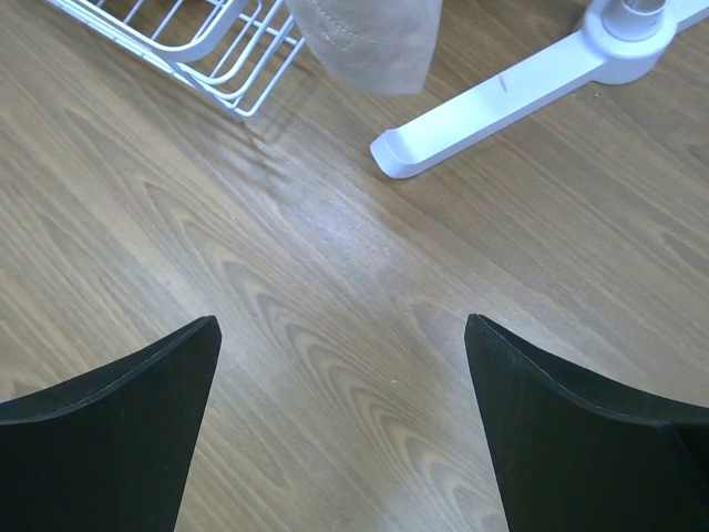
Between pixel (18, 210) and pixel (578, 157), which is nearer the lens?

Pixel (578, 157).

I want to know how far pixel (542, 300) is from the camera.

11.1 in.

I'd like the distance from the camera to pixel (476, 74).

12.3 in.

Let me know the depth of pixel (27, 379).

12.4 in.

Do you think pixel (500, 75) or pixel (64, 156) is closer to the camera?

Pixel (500, 75).

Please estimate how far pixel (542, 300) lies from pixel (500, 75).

6.0 in.

